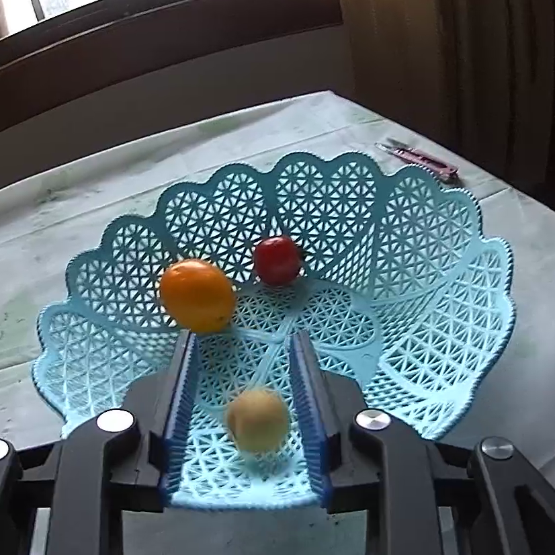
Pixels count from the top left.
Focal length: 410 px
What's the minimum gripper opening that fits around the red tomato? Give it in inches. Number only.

1.1

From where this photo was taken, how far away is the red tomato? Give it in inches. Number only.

9.2

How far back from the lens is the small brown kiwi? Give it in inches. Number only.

5.6

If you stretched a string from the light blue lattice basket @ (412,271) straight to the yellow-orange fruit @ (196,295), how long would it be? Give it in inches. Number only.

4.5

